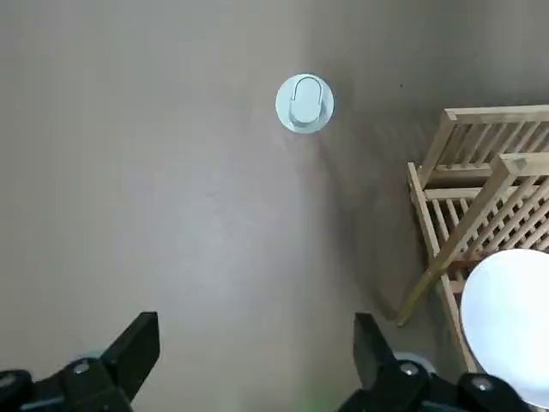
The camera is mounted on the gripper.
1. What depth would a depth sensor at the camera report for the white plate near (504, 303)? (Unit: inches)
16.7
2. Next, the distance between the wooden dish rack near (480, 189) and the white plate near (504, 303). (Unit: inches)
7.9
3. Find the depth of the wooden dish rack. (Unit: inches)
21.5
